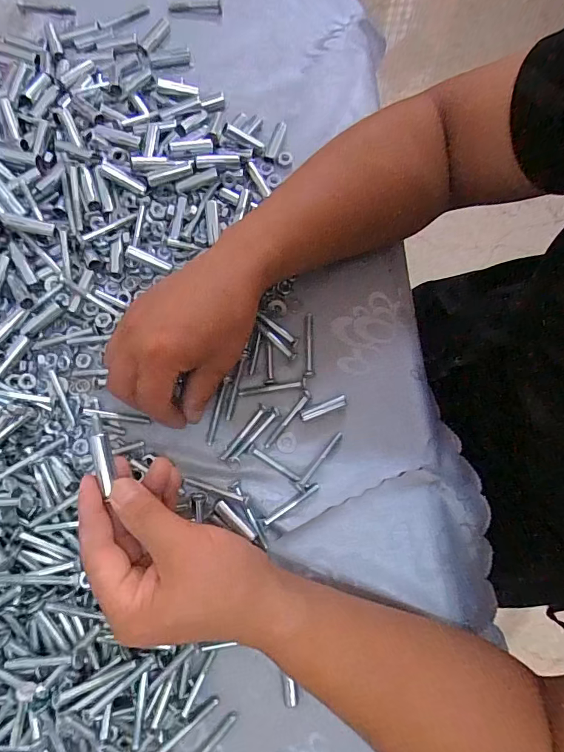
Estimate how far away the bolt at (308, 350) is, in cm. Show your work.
Opposite edges: (309, 313), (308, 378)
True span ≈ 5.5 cm
Apparent span = √((309 - 308)² + (378 - 313)²) = 65 px
Focal length ≈ 430 px
Depth = focal length · true span / apparent span = 430 · 5.5 / 65 = 36.4 cm
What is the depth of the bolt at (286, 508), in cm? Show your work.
Opposite edges: (263, 525), (318, 485)
True span ≈ 5.3 cm
Apparent span = √((318 - 263)² + (525 - 485)²) = 68 px
Depth = focal length · true span / apparent span = 430 · 5.3 / 68 = 33.5 cm
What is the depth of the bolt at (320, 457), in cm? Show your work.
Opposite edges: (340, 432), (301, 487)
True span ≈ 5.4 cm
Apparent span = √((340 - 301)² + (487 - 432)²) = 67 px
Depth = focal length · true span / apparent span = 430 · 5.4 / 67 = 34.7 cm
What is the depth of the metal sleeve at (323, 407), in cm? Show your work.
Opposite edges: (300, 418), (346, 399)
True span ≈ 4.1 cm
Apparent span = √((346 - 300)² + (418 - 399)²) = 50 px
Depth = focal length · true span / apparent span = 430 · 4.1 / 50 = 35.3 cm
